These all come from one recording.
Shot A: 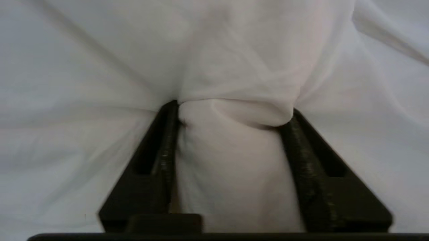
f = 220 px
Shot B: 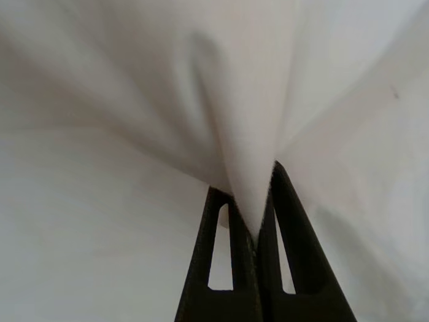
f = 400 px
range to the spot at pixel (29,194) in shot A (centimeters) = 13.9
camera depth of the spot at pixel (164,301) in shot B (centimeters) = 23.3
